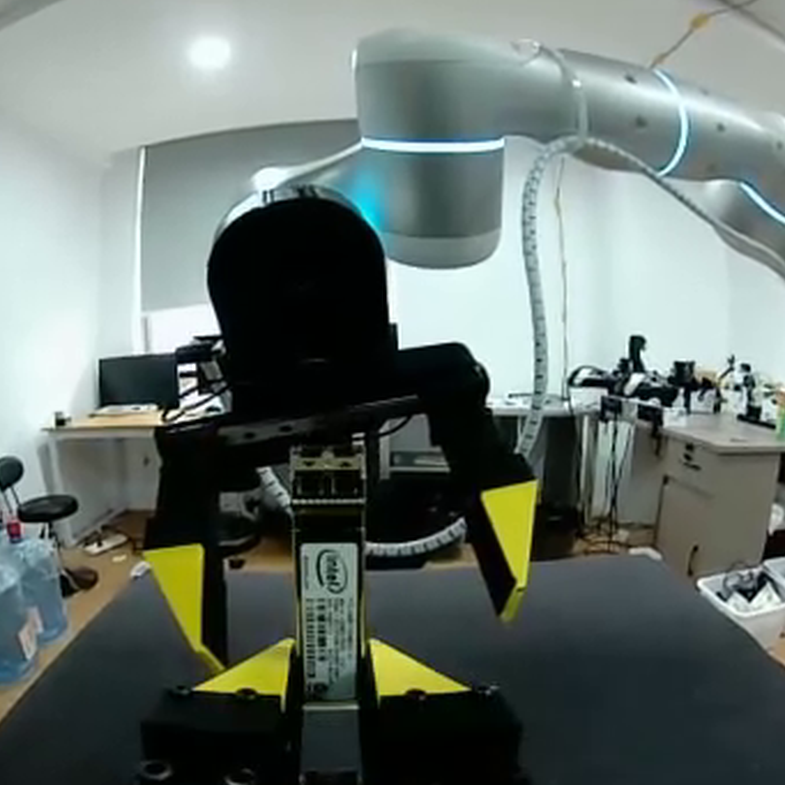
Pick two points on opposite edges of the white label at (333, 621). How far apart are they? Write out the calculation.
True size ≈ 1.5 cm
Opposite edges: (300, 621), (357, 621)
Size in the image = 357 − 300 = 57 px
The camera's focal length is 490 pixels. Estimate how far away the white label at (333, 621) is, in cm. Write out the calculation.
Distance = focal length × true size / size in the image = 490 × 1.5 / 57 = 12.9 cm
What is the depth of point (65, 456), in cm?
261.8
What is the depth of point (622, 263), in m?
2.430
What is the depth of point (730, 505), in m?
1.359
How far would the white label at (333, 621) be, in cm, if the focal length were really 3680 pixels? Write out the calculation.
Distance = focal length × true size / size in the image = 3680 × 1.5 / 57 = 96.8 cm
